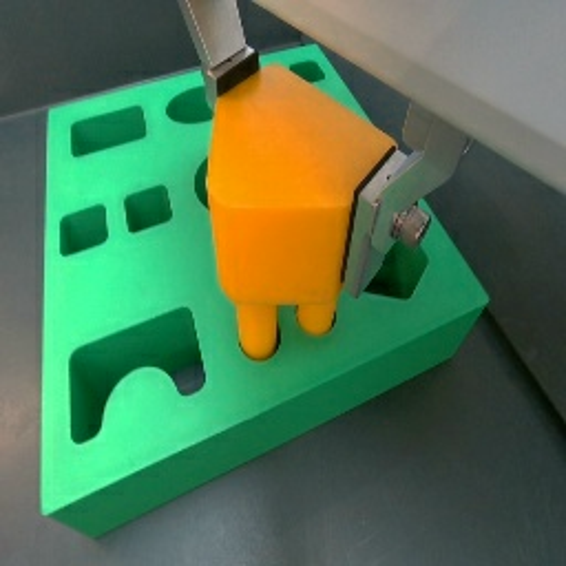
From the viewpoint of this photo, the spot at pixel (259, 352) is 16.7 cm away.
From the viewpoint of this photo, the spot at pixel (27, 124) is 33.6 cm away.
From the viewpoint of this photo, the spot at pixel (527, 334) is 22.7 cm away.
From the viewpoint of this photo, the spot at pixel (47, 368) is 16.8 cm away.
